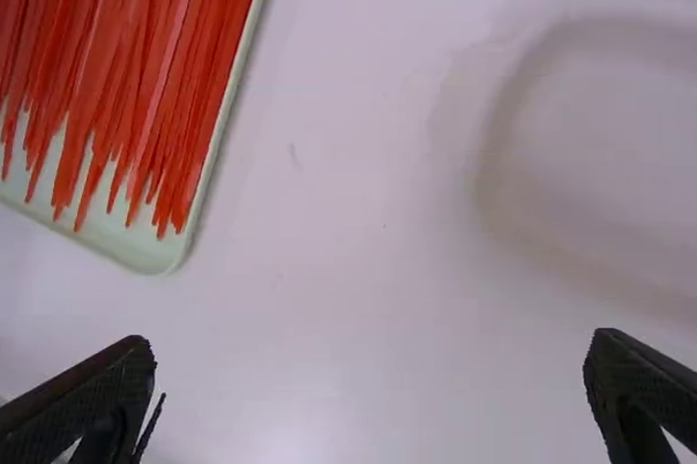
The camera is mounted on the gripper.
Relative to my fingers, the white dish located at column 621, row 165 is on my right.
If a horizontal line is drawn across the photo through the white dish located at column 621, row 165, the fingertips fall below it.
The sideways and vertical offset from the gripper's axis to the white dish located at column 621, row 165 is 13.8 cm to the right and 2.2 cm down.
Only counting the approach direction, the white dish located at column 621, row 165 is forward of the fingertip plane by 16.0 cm.
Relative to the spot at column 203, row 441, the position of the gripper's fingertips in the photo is higher.
